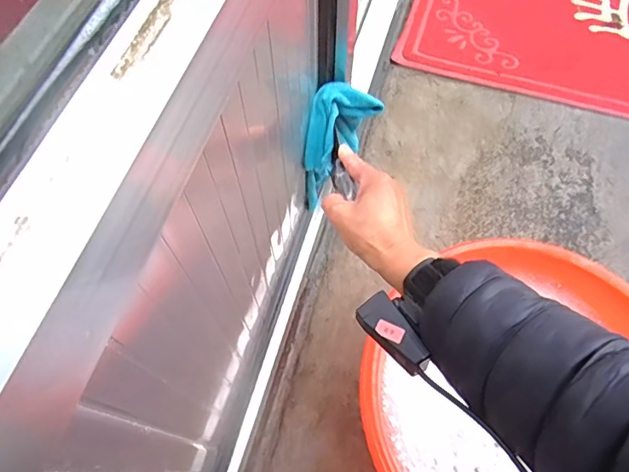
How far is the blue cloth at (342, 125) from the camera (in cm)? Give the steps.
Opposite edges: (376, 98), (309, 209)
True size ≈ 15.5 cm
Size in pixels = √((376 - 309)² + (209 - 98)²) = 130 px
Focal length ≈ 490 px
Depth = focal length · true size / size in pixels = 490 · 15.5 / 130 = 58.4 cm
